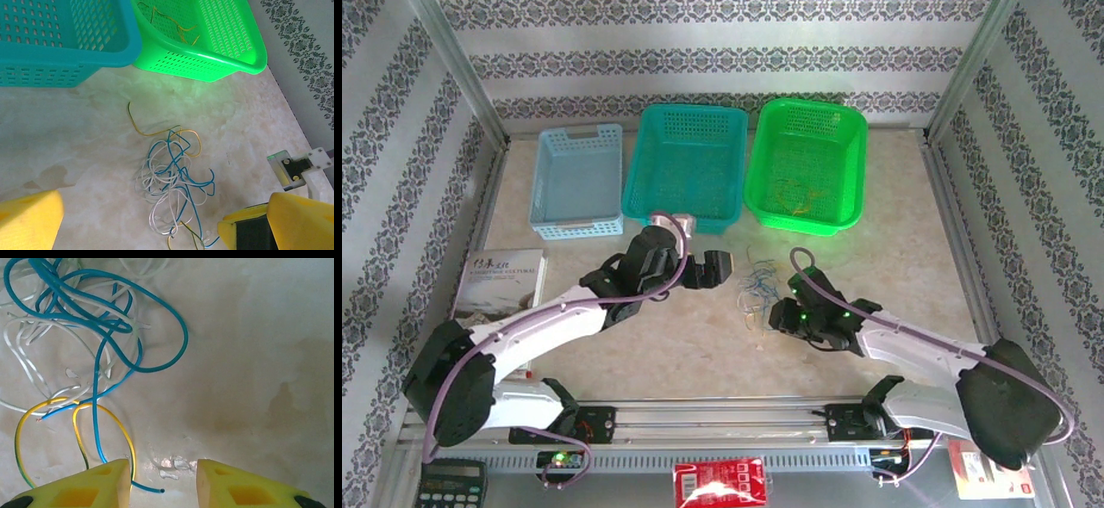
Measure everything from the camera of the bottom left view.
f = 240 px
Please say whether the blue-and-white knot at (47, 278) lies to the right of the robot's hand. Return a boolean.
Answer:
False
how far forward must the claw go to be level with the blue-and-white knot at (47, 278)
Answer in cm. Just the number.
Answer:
4
